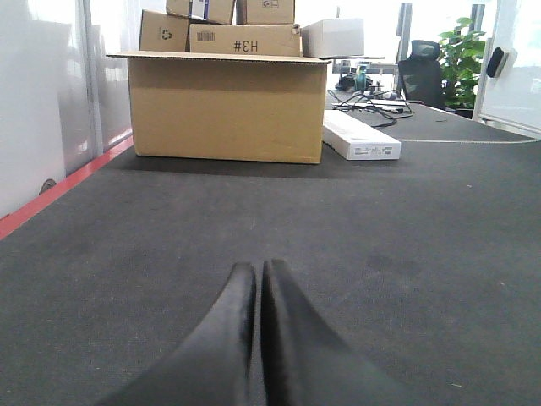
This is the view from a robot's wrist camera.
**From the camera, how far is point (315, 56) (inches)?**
About 35.2 in.

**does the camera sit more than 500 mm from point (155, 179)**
Yes

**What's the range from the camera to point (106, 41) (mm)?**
Somewhere near 1097 mm.

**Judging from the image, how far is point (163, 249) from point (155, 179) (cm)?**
It's about 32.4 cm.

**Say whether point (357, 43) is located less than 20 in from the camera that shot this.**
No

